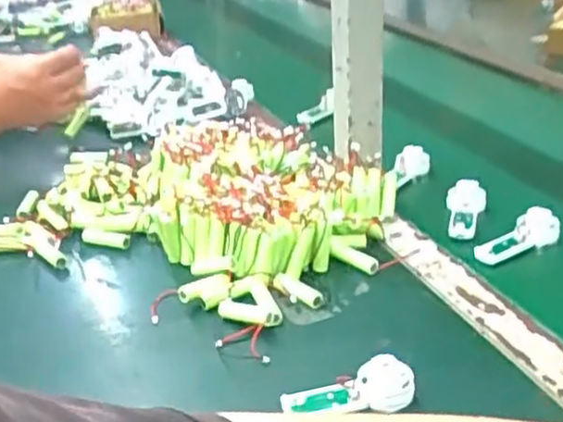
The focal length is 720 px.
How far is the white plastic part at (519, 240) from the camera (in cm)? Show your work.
Opposite edges: (473, 250), (559, 220)
Physical span ~ 8.7 cm
Span in the image = sqrt((559 - 473)**2 + (250 - 220)**2) = 91 px
Depth = focal length * physical span / span in the image = 720 * 8.7 / 91 = 68.8 cm
